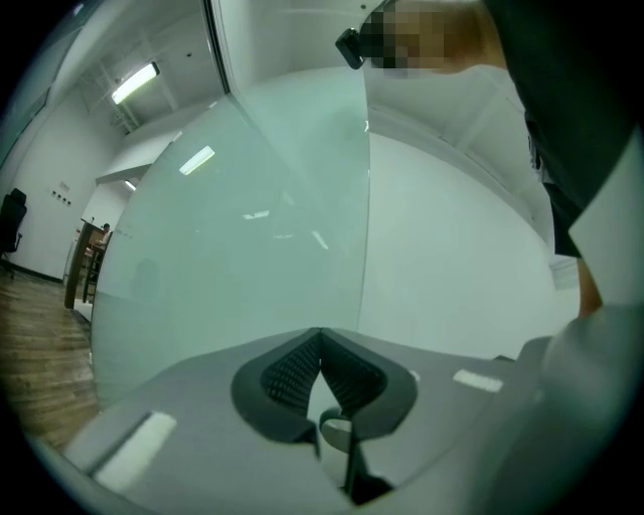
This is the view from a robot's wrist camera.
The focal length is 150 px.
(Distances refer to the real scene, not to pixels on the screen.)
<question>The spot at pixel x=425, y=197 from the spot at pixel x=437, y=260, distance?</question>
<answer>Best guess: 35.2cm.</answer>
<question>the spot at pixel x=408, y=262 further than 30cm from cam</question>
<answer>yes</answer>
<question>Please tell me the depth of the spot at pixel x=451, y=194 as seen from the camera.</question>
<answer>Looks like 70.6cm.</answer>
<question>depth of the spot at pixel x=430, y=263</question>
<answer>56.3cm from the camera.</answer>
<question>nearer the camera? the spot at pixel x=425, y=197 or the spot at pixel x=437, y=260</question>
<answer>The nearer one is the spot at pixel x=437, y=260.</answer>
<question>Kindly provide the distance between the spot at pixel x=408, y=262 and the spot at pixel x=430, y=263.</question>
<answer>Best guess: 11.1cm.</answer>
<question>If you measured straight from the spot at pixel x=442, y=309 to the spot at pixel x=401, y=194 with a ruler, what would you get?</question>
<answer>Just about 55.6cm.</answer>
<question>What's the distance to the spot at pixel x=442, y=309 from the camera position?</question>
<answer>I'd say 50.1cm.</answer>
